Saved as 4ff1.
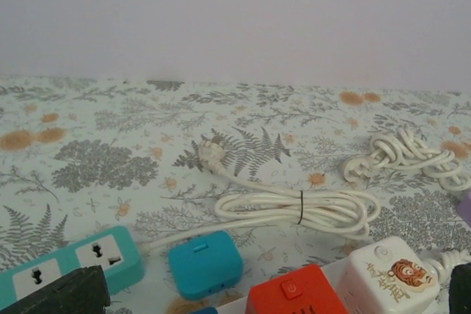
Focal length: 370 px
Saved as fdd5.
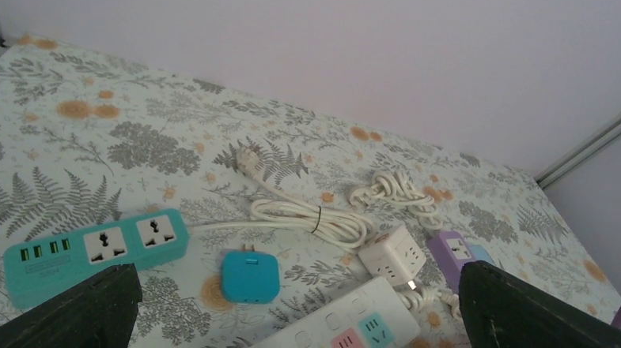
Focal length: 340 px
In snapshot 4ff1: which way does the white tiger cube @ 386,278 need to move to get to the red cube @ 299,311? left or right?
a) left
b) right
a
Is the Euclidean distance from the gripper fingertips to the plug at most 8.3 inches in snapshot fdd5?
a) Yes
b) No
b
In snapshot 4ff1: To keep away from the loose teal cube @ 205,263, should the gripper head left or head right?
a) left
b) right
b
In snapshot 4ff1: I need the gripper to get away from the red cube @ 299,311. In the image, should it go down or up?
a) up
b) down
a
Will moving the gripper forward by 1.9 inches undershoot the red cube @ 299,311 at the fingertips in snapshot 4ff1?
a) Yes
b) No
a
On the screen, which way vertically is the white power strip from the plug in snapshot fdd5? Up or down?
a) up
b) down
b
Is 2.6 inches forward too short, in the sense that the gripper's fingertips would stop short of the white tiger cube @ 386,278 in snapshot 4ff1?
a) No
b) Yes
b
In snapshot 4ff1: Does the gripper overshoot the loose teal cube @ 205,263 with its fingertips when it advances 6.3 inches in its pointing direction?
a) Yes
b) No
b
